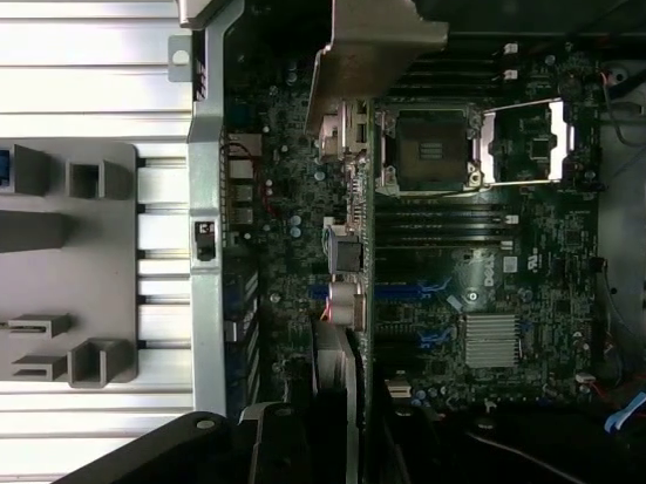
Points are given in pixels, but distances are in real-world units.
Operator: Compute the norm of the vector from pixel column 470, row 224 to pixel column 517, row 411.
Robot: roughly 16.4cm
Operator: Report the point-to-point distance between pixel column 448, row 287 and pixel column 417, row 67.
Robot: roughly 18.4cm
Operator: Where along the depth axis is pixel column 517, row 411, counting from the camera?
Robot: roughly 39.1cm
Operator: Give me the range from the camera to pixel column 366, row 129.
Robot: roughly 12.8cm
Operator: What's the range from the camera to pixel column 470, row 224?
Robot: roughly 38.6cm
Operator: How far back from the lens is pixel column 358, row 144?
Robot: roughly 12.7cm
